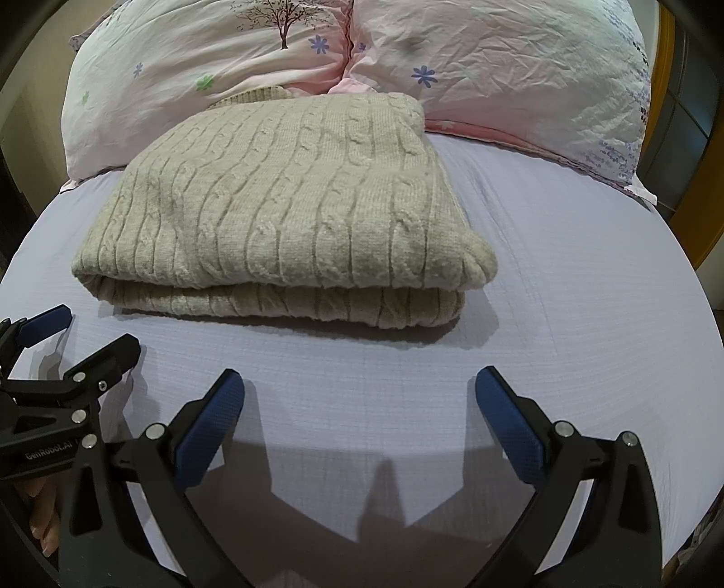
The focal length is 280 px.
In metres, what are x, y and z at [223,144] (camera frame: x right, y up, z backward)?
(-0.081, 0.089, -0.131)

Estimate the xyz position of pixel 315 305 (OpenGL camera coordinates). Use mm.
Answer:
(-20, -4, -119)

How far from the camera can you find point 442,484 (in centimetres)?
8.8

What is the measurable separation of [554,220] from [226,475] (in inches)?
10.87

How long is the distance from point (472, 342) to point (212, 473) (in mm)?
133

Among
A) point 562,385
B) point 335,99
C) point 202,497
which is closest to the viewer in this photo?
point 202,497

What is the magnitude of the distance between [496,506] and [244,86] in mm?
385

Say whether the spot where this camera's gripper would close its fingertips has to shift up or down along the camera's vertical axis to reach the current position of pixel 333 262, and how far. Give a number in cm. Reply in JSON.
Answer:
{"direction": "up", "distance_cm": 4.8}

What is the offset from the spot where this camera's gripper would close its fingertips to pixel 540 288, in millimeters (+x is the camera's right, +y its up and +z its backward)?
(109, 41, -16)

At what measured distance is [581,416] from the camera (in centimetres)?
9.8

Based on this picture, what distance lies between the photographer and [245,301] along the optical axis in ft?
0.39

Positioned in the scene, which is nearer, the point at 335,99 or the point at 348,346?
the point at 348,346

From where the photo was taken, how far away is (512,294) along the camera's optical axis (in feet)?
0.47

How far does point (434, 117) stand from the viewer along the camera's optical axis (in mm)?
248

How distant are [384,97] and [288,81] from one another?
0.14 m

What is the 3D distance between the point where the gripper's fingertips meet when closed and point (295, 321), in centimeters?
4.1

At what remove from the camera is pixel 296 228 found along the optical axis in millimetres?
94

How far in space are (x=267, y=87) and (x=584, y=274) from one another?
0.33 meters

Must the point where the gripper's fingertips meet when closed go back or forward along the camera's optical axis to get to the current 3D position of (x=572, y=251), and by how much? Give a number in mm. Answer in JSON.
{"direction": "forward", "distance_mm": 37}

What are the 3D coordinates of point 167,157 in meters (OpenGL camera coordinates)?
(-0.113, 0.081, -0.117)

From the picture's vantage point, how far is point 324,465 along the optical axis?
93 mm

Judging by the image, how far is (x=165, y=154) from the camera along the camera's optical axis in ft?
0.39

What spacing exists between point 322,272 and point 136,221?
11.7cm

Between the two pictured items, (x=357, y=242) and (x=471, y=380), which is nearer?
(x=357, y=242)

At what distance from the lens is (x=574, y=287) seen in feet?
0.48

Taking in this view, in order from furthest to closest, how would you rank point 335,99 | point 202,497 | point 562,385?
point 335,99, point 562,385, point 202,497
